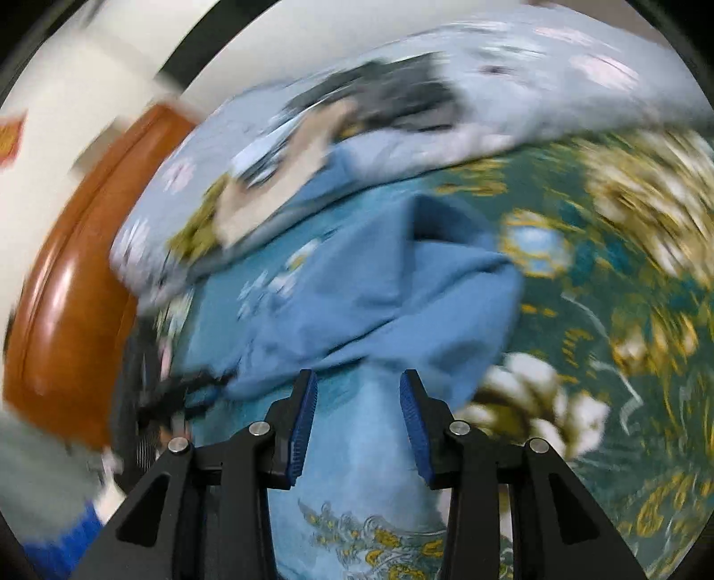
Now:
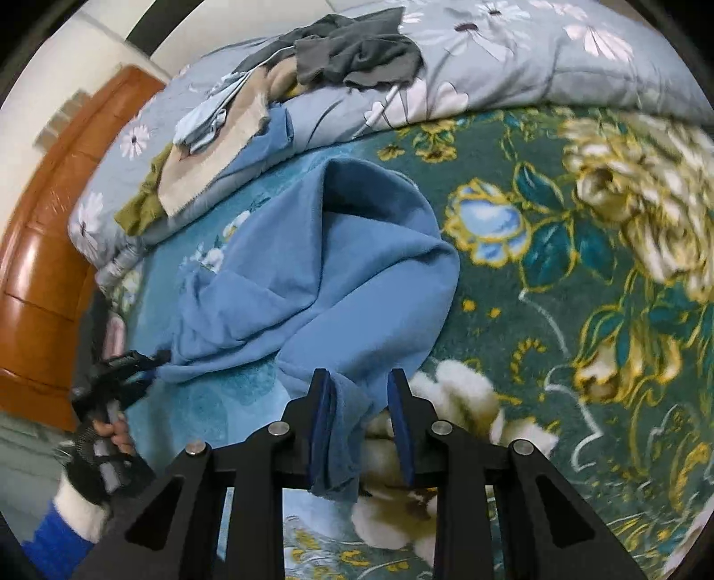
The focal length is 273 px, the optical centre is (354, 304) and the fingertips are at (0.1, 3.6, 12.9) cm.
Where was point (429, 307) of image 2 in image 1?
[498, 309]
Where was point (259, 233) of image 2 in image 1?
[336, 259]
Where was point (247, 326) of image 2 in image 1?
[332, 339]
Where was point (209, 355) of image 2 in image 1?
[287, 370]
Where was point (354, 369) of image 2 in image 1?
[439, 366]
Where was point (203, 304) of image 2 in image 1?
[281, 322]
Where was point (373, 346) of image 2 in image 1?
[453, 345]
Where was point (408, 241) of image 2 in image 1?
[479, 258]
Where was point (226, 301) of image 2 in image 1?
[308, 318]
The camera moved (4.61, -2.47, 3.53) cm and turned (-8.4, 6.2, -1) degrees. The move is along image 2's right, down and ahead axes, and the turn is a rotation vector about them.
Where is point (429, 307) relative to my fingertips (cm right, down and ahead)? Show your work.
In image 1: (498, 309)
Lens distortion: too large to triangulate
Depth by eye ≈ 16.2 cm
Right of the camera ≈ 4.6 cm
Down from the camera ≈ 0.2 cm
Offset = (right, down, depth) - fingertips = (4.6, 0.2, 16.2) - (0.1, 3.6, 12.9) = (4.5, -3.4, 3.3) cm
Is that point where the fingertips would close? no
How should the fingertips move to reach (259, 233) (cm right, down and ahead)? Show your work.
In image 1: (336, 259)
Lens distortion: too large to triangulate
Depth by eye ≈ 24.2 cm
Right of the camera ≈ -9.1 cm
Down from the camera ≈ -6.7 cm
Offset = (right, down, depth) - fingertips = (-9.1, -6.7, 24.2) - (0.1, 3.6, 12.9) = (-9.2, -10.3, 11.3) cm
Is that point where the fingertips would close? no
